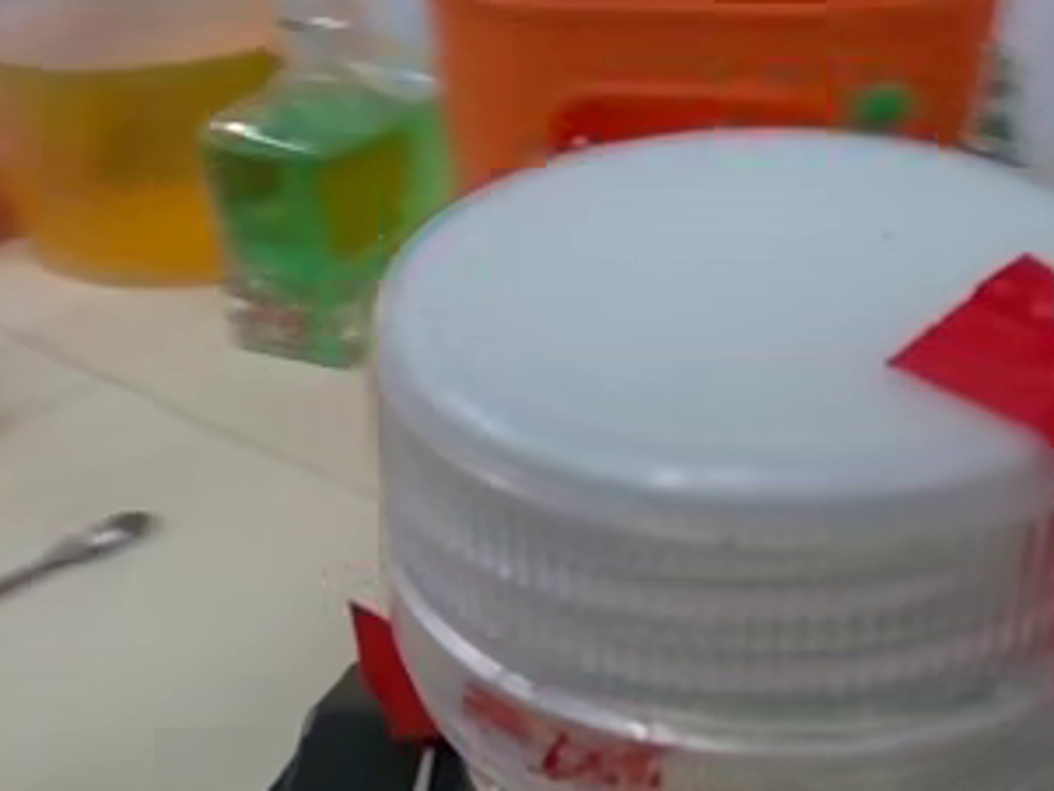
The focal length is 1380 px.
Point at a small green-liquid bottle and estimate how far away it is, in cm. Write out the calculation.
Position in the image: (316, 166)
Endpoints: (241, 340), (365, 58)
Apparent size = √((365 - 241)² + (340 - 58)²) = 308 px
Real size ≈ 11.3 cm
Depth = focal length · real size / apparent size = 1380 · 11.3 / 308 = 50.6 cm
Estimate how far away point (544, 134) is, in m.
0.394
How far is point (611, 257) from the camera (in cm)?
6.8
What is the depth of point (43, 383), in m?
0.508
